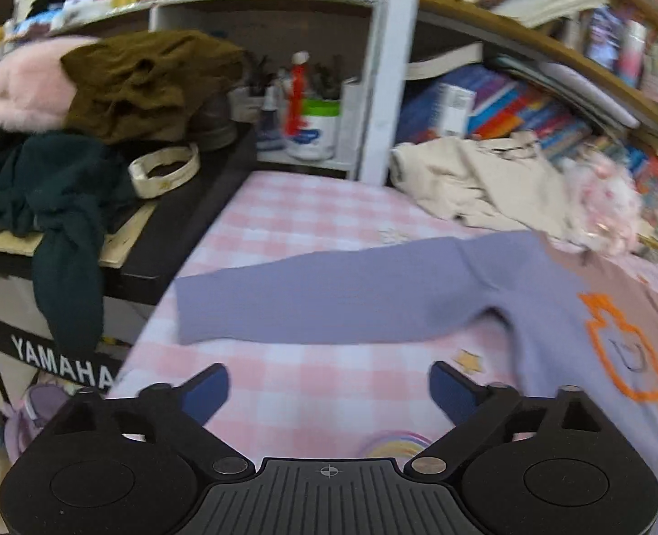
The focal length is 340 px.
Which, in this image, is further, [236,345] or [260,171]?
[260,171]

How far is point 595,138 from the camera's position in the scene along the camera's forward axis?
506 mm

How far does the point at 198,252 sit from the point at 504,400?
0.31 metres

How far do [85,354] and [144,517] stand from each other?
34.5cm

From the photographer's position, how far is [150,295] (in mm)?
289

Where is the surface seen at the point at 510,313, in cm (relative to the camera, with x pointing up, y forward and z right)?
(-4.1, 28.1, 16.9)

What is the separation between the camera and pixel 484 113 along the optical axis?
51.4 cm

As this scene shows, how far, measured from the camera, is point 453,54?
1.422 feet

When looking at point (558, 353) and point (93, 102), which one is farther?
point (93, 102)

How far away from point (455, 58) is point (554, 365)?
1.517 ft

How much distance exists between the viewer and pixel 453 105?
0.46 m

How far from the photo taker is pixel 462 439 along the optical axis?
0.220 ft

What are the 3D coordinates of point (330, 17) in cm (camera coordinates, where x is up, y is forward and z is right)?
(54.9, 59.4, 0.3)

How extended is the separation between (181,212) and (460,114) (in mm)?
425

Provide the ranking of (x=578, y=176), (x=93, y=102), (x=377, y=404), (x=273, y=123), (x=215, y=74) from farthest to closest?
1. (x=273, y=123)
2. (x=578, y=176)
3. (x=215, y=74)
4. (x=93, y=102)
5. (x=377, y=404)

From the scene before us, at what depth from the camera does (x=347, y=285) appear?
1.030 feet

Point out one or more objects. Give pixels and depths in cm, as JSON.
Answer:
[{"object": "black keyboard stand", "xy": [185, 244], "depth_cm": 32.4}, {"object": "lilac sleeve", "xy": [330, 297], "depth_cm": 29.9}, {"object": "dark green garment", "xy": [57, 208], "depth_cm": 25.5}]

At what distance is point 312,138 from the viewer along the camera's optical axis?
54.5 cm
